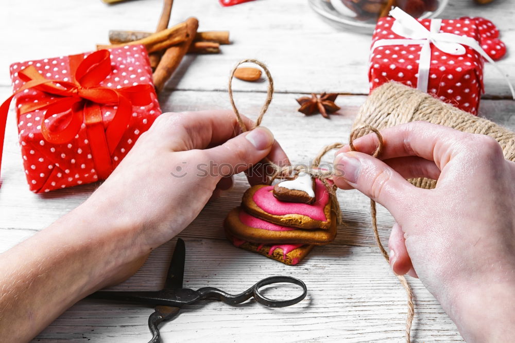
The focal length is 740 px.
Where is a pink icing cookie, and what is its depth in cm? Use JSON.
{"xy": [274, 231], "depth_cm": 44.8}
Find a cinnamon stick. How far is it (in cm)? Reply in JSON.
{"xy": [142, 34], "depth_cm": 62.1}
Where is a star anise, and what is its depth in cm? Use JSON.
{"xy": [318, 104], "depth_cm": 55.9}
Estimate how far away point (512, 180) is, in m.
0.388
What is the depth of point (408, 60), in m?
0.527
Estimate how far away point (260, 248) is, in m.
0.454
